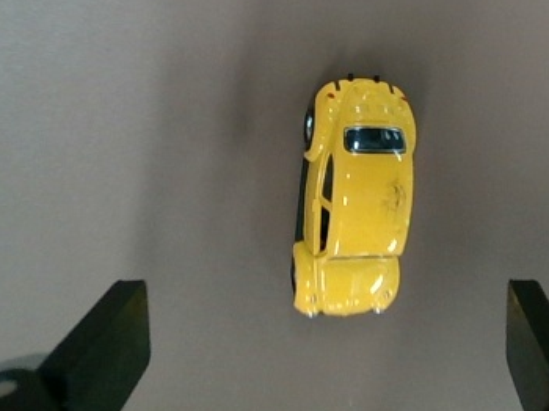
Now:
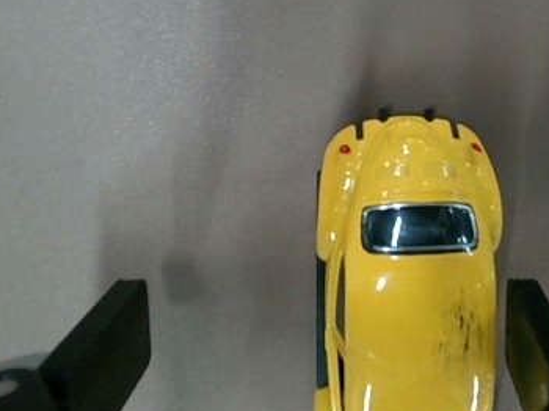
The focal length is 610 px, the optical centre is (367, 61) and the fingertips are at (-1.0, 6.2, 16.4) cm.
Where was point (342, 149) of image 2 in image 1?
[329, 96]
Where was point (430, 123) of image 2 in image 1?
[377, 83]
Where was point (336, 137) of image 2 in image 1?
[323, 87]
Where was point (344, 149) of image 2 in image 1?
[330, 96]
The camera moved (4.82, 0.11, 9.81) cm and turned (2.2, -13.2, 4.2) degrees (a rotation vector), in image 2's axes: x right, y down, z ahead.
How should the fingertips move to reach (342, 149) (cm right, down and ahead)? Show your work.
Match in image 1: (329, 96)
Lens distortion: small
Corrected for the turn = (329, 96) rotated by (-2.2, 13.2, -4.2) degrees = (474, 118)
Shift in x = 474 − 342 = 132 px
Pixels from centre = 474 − 367 = 107 px
Depth = (focal length × move right − pixels from centre × move ahead) / shift = (610 × 4.82 − 107 × 9.81) / 132 = (2940.2 − 1049.67) / 132 = 1890.53 / 132 = 14.3 cm
Right of the camera = (x − centre x) × depth / focal length = (342 − 367) × 14.3 / 610 = -0.6 cm
Down from the camera = (y − centre y) × depth / focal length = (149 − 61) × 14.3 / 610 = 2.1 cm
From the fingertips = (right, down, depth) − fingertips = (-0.6, 2.1, 14.3) − (-1.0, 6.2, 16.4) = (0.4, -4.1, -2.1) cm
Between the fingers? no
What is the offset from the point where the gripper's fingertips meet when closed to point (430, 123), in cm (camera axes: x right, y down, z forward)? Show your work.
Match in image 1: (377, 83)
Lens distortion: small
Corrected for the turn = (377, 83) rotated by (-2.2, 13.2, -4.2) degrees = (523, 102)
Shift in x = 523 − 430 = 93 px
Pixels from centre = 523 − 367 = 156 px
Depth = (focal length × move right − pixels from centre × move ahead) / shift = (610 × 4.82 − 156 × 9.81) / 93 = (2940.2 − 1530.36) / 93 = 1409.84 / 93 = 15.2 cm
Right of the camera = (x − centre x) × depth / focal length = (430 − 367) × 15.2 / 610 = 1.6 cm
Down from the camera = (y − centre y) × depth / focal length = (123 − 61) × 15.2 / 610 = 1.5 cm
From the fingertips = (right, down, depth) − fingertips = (1.6, 1.5, 15.2) − (-1.0, 6.2, 16.4) = (2.6, -4.7, -1.2) cm
Between the fingers? no
